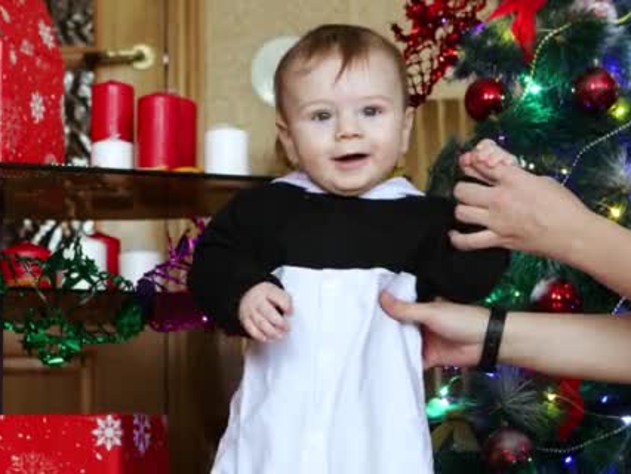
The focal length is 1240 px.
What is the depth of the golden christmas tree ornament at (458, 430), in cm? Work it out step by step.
Edges: (431, 439), (477, 439)
Real span ≈ 8.0 cm
Apparent span = 477 - 431 = 46 px
Distance from the camera = focal length · real span / apparent span = 1240 · 8.0 / 46 = 215.7 cm
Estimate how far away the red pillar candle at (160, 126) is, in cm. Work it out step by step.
Edges: (159, 91), (157, 169)
Real span ≈ 14.6 cm
Apparent span = √((159 - 157)² + (169 - 91)²) = 78 px
Distance from the camera = focal length · real span / apparent span = 1240 · 14.6 / 78 = 232.1 cm
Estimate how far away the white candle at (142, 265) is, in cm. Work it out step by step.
Edges: (119, 259), (163, 260)
Real span ≈ 8.6 cm
Apparent span = √((163 - 119)² + (260 - 259)²) = 44 px
Distance from the camera = focal length · real span / apparent span = 1240 · 8.6 / 44 = 242.4 cm
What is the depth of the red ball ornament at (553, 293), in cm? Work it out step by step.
Edges: (533, 300), (581, 300)
Real span ≈ 7.8 cm
Apparent span = 581 - 533 = 48 px
Distance from the camera = focal length · real span / apparent span = 1240 · 7.8 / 48 = 201.5 cm
